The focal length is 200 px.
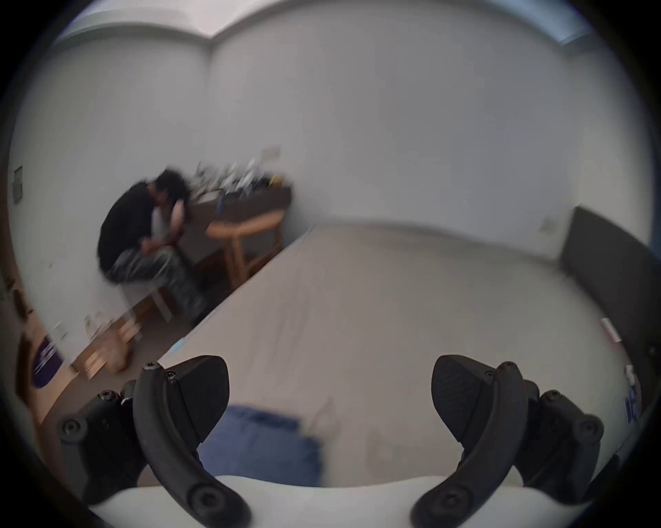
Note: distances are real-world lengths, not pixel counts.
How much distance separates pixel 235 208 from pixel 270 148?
0.674 m

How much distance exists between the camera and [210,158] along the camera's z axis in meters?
1.458

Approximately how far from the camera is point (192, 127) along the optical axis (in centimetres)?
117.6

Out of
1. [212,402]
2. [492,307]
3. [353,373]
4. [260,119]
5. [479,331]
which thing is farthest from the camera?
[260,119]

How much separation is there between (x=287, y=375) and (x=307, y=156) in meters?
1.312

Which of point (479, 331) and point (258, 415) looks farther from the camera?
point (479, 331)

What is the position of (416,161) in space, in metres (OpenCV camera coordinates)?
(0.532, -0.649, 1.036)

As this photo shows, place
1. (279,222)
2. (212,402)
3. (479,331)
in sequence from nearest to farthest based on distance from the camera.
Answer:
(212,402), (479,331), (279,222)

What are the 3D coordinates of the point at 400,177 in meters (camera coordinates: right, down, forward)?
(0.444, -0.557, 1.117)

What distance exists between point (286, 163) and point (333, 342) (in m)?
1.292

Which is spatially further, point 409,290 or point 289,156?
point 289,156

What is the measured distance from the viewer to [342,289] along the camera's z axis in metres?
0.684

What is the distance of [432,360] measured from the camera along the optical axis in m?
0.420

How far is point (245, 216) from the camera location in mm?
1019

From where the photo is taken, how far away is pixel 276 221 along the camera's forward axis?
1.014 metres

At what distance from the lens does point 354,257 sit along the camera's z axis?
896 mm

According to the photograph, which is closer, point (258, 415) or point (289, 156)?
point (258, 415)

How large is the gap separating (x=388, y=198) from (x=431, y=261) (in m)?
0.535

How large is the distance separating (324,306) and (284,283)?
185mm

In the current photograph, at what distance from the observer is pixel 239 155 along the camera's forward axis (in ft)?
4.453

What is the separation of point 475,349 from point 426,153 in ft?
3.622

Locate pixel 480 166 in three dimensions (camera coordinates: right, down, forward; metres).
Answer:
(0.948, -0.628, 0.900)

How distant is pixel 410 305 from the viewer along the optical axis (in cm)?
61.3
